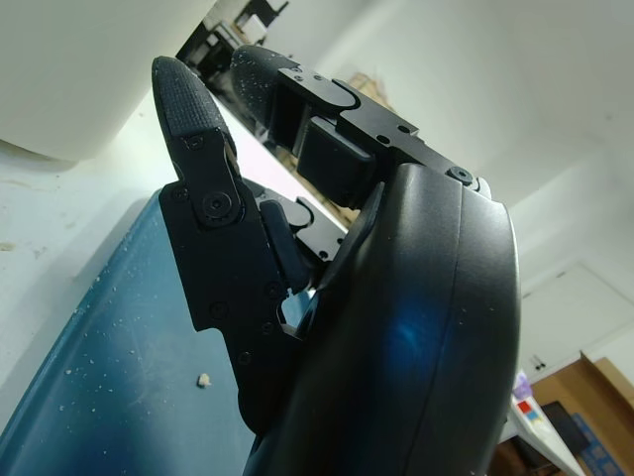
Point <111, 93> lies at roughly 17 centimetres from the camera.
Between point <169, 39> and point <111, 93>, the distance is 5 centimetres.
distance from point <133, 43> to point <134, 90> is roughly 3 centimetres
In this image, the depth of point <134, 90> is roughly 18 centimetres.
